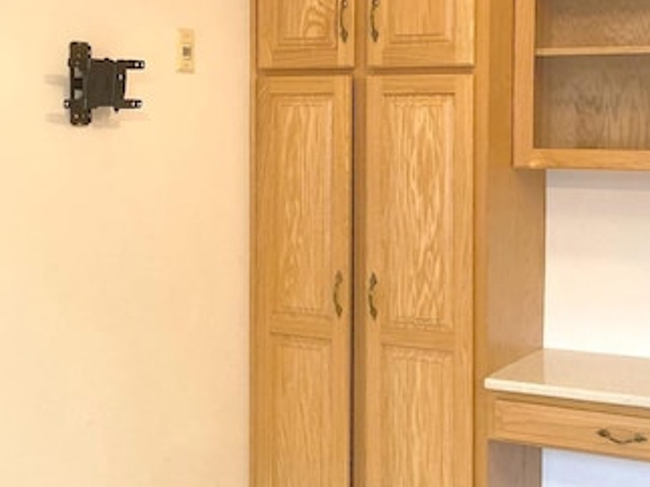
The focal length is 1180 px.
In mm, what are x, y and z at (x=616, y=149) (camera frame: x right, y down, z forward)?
(815, -262, 3291)

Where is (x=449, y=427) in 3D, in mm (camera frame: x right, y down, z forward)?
(348, 513, 3339)

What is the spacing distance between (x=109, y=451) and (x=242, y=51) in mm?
1238

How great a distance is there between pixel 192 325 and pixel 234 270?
248mm

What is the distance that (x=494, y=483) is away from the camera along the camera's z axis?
3350mm

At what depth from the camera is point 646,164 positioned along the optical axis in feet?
10.6

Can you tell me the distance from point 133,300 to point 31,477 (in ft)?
1.78

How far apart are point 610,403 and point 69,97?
159 centimetres

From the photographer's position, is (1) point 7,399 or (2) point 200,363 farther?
(2) point 200,363

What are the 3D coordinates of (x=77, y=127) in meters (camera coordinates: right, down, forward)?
(-0.62, -0.29, 2.94)

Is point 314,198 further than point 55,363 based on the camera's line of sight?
Yes

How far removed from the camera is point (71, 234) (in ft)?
9.70

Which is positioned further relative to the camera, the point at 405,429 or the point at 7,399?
the point at 405,429

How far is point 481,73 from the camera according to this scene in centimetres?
322

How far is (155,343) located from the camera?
3286 mm

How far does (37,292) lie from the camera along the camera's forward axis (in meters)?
2.87

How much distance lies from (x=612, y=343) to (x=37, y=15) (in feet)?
6.36

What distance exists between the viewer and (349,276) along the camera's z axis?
345 cm

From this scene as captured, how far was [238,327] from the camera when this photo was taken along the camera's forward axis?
142 inches

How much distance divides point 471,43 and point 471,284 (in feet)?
2.18

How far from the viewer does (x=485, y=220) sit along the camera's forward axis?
3.25 meters
